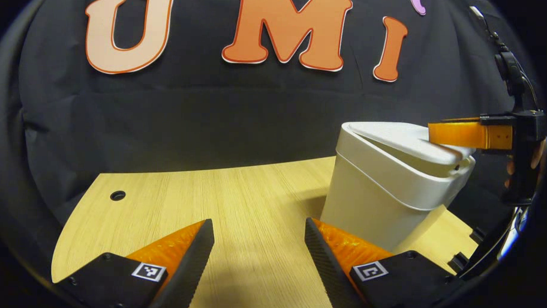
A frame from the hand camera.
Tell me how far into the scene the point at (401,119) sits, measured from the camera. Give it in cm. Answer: about 72.9 centimeters
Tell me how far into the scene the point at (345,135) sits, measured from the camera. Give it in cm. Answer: about 27.8 centimeters
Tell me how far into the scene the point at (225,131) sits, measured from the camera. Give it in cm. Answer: about 51.1 centimeters
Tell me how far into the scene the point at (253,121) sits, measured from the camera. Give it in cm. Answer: about 52.1 centimeters
